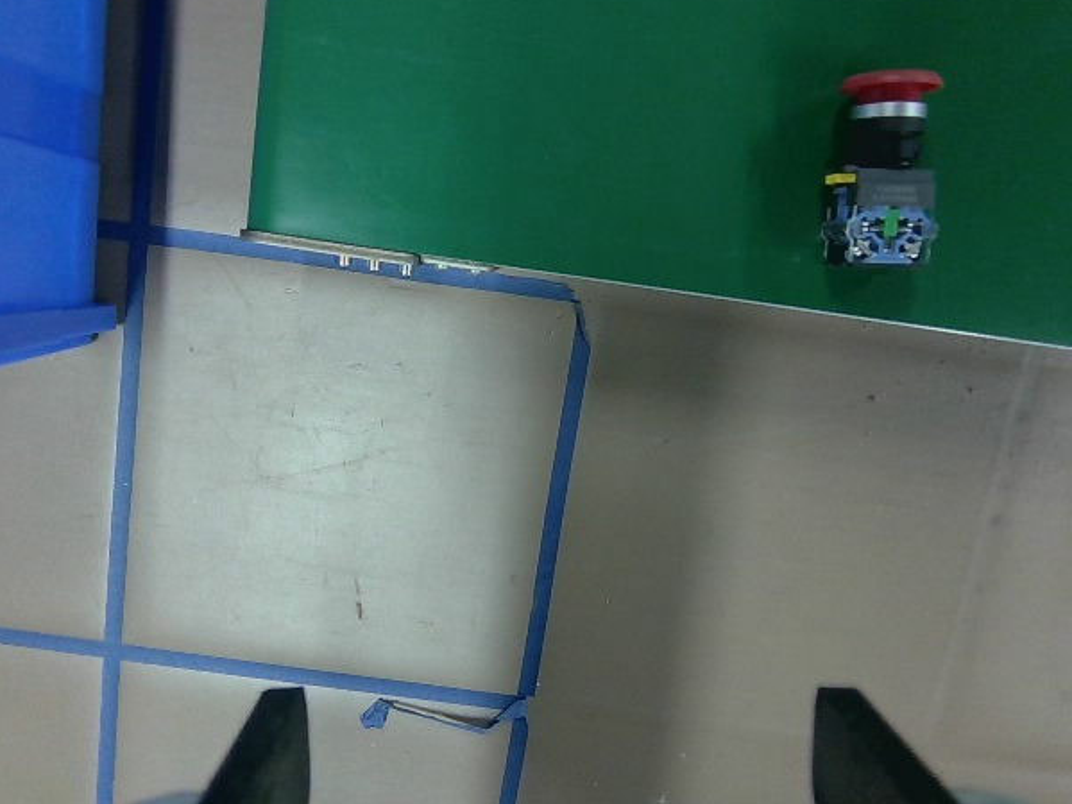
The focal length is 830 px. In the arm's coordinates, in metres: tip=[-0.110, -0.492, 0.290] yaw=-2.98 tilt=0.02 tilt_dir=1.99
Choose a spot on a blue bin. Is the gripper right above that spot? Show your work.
Blue bin: at (17, 40)
Where the gripper would land: (528, 440)
Offset right in the image ~ -0.210 m
Offset up in the image ~ 0.188 m
Image right, in the arm's axes = (cos(yaw), sin(yaw)) = (cos(-2.98), sin(-2.98)) = (-0.987, -0.161)
Image up, in the arm's axes = (-sin(yaw), cos(yaw)) = (0.161, -0.987)
Move = offset right * image right + offset up * image up = -0.210 * (-0.987, -0.161) + 0.188 * (0.161, -0.987) = (0.238, -0.152) m
Target = tip + move = (-0.110, -0.492) + (0.238, -0.152) = (0.128, -0.644) m
Distance to move = sqrt(0.238**2 + (-0.152)**2) = 0.282 m
Lined up (within 0.02 m)? 0.282 >= 0.02, so no
